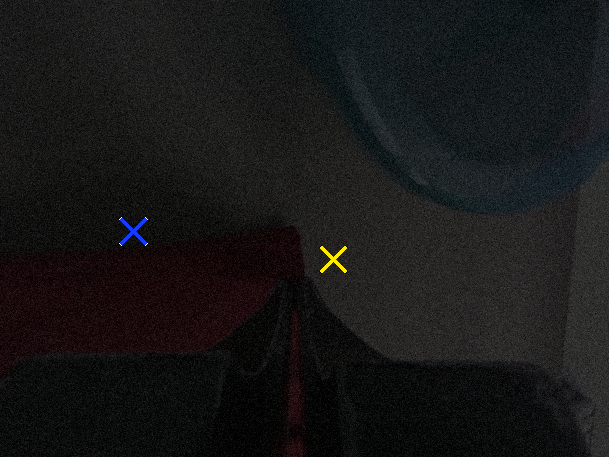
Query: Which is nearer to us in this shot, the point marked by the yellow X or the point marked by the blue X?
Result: Should be the point marked by the blue X.
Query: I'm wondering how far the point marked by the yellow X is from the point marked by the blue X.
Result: About 10.1cm.
